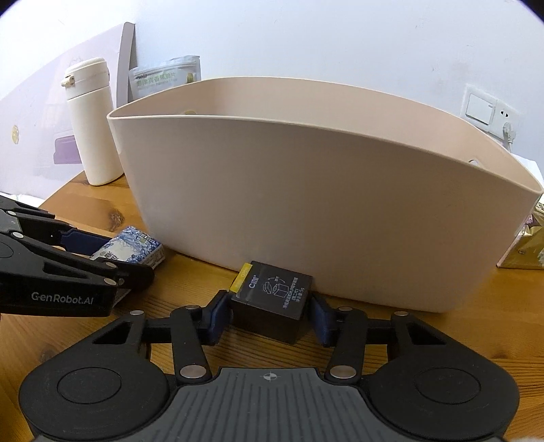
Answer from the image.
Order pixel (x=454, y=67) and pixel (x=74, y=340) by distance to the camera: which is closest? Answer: Comparing pixel (x=454, y=67) with pixel (x=74, y=340), the nearer to the camera is pixel (x=74, y=340).
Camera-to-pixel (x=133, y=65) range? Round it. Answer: The range from the camera to pixel (x=133, y=65) is 48 cm.
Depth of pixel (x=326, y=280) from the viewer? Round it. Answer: Pixel (x=326, y=280) appears at a camera distance of 15 cm.
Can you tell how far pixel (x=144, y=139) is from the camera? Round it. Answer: From where the picture was taken, pixel (x=144, y=139) is about 12 cm away.
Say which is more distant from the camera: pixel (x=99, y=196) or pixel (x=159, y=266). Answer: Checking pixel (x=99, y=196) against pixel (x=159, y=266), the farther from the camera turns out to be pixel (x=99, y=196).
